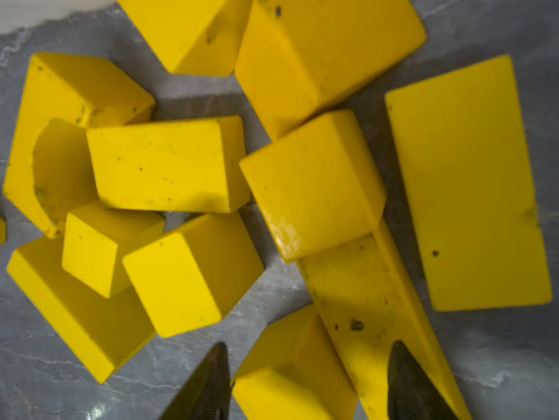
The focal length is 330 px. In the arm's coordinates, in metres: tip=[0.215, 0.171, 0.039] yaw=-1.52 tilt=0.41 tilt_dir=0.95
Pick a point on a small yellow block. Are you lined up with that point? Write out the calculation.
Small yellow block: at (294, 395)
Going straight down, the gripper lands at: (315, 343)
Error right in the image ~ -0.005 m
Error up in the image ~ -0.014 m
Image right, in the arm's axes = (cos(yaw), sin(yaw)) = (cos(-1.52), sin(-1.52)) = (0.051, -0.999)
Image up, in the arm's axes = (-sin(yaw), cos(yaw)) = (0.999, 0.051)
Move = error right * image right + error up * image up = -0.005 * (0.051, -0.999) + (-0.014) * (0.999, 0.051) = (-0.014, 0.004) m
Goal = tip + move = (0.215, 0.171) + (-0.014, 0.004) = (0.201, 0.175) m
Length of the move = sqrt((-0.014)**2 + 0.004**2) = 0.015 m
Lined up (within 0.02 m)? 0.015 < 0.02, so yes
